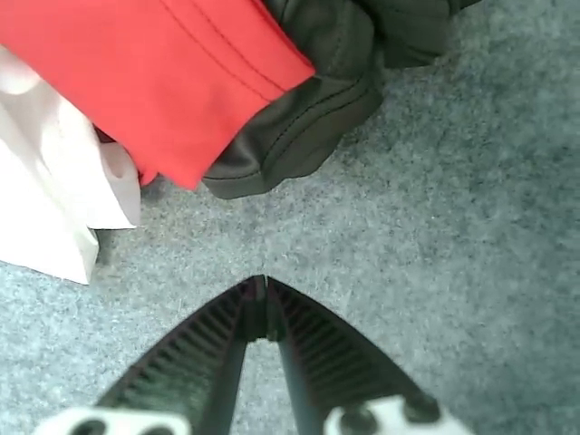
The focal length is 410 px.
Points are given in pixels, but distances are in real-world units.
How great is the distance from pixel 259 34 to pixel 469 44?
0.300 feet

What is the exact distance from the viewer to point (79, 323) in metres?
0.190

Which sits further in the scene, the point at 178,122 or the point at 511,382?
the point at 511,382

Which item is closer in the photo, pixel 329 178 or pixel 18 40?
pixel 18 40

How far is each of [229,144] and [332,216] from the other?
0.059 meters

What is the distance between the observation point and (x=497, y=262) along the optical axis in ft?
0.567

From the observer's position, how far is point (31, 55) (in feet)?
0.362

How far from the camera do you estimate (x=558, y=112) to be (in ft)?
0.519

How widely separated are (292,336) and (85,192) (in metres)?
0.093

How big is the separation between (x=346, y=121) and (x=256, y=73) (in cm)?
5.2

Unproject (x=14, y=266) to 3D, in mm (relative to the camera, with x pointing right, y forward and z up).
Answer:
(-118, 184, -23)

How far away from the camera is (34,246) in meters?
0.161

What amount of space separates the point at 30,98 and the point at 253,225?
0.092 metres

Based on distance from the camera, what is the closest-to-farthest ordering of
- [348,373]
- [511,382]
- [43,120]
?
[348,373]
[43,120]
[511,382]

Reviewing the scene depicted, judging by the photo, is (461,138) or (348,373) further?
(461,138)

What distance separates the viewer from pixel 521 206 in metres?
0.167

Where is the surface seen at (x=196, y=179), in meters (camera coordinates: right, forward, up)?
(-0.028, 0.135, 0.011)

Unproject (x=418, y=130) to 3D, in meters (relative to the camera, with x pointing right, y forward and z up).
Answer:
(0.055, 0.164, 0.033)

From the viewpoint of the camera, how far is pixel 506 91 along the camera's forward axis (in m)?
0.157

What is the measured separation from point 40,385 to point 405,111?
8.11 inches

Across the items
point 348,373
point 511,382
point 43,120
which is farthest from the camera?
point 511,382

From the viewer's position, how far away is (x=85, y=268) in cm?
17.0

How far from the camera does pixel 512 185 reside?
0.166 meters
